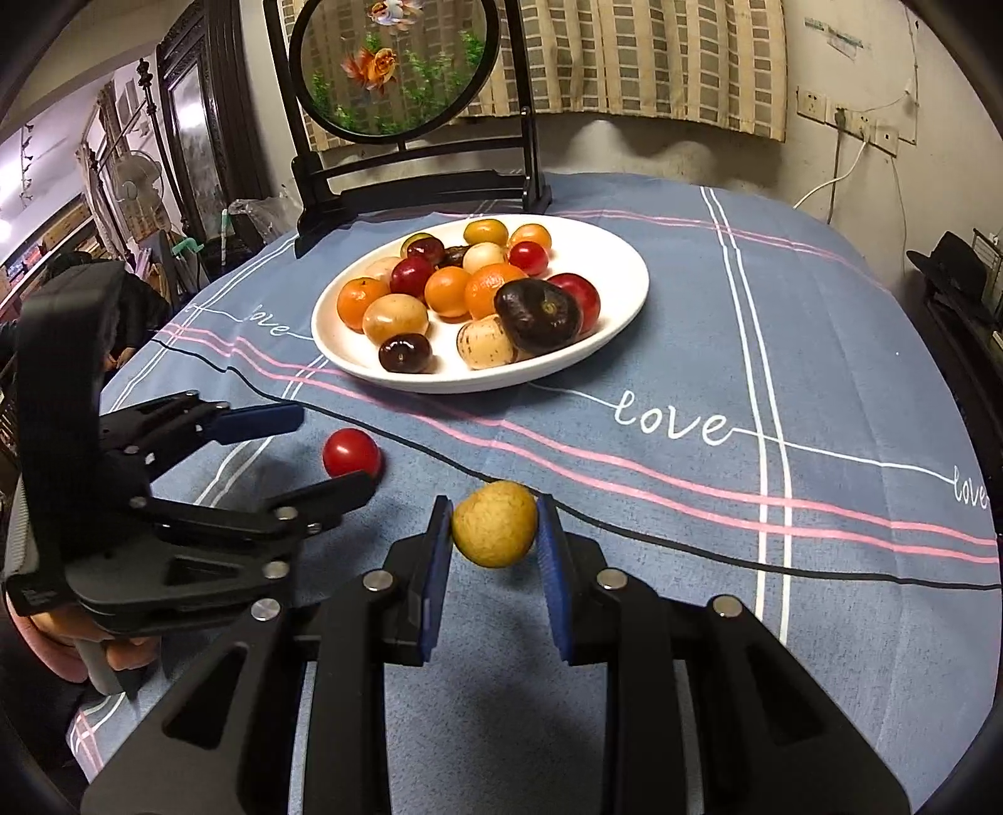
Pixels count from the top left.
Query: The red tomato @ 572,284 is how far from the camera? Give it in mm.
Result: roughly 219 millimetres
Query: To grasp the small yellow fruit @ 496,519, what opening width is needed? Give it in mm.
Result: roughly 25 millimetres
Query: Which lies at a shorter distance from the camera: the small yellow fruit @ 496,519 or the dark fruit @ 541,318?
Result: the small yellow fruit
